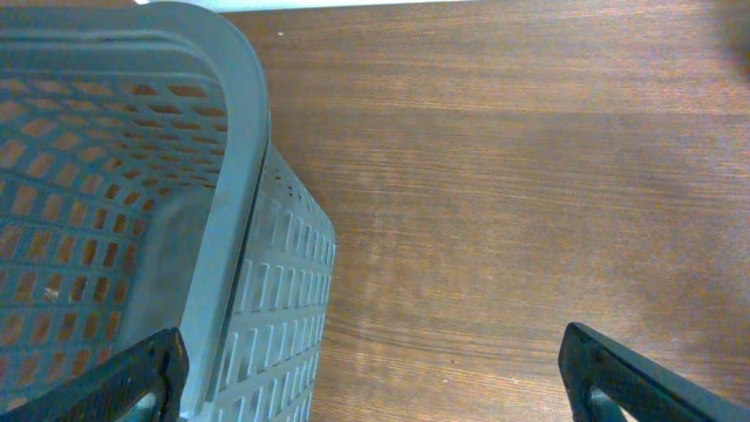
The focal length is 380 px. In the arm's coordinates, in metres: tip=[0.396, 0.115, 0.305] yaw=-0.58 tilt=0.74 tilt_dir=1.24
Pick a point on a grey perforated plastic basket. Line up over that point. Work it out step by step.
Grey perforated plastic basket: at (168, 229)
Spot straight below the gripper: (439, 320)
Offset right in the picture ≈ -0.316 m
Offset up in the picture ≈ 0.099 m
Picture right, in the arm's axes = (cos(yaw), sin(yaw)) = (cos(-0.58), sin(-0.58)) = (0.836, -0.548)
Picture up, in the arm's axes = (-sin(yaw), cos(yaw)) = (0.548, 0.836)
Move = offset right × picture right + offset up × picture up = -0.316 × (0.836, -0.548) + 0.099 × (0.548, 0.836) = (-0.210, 0.256) m
Target = tip + move = (0.396, 0.115) + (-0.210, 0.256) = (0.186, 0.371) m
Length of the move = √((-0.210)² + 0.256²) = 0.331 m
Lined up already (within 0.02 m)? 0.331 ≥ 0.02, so no
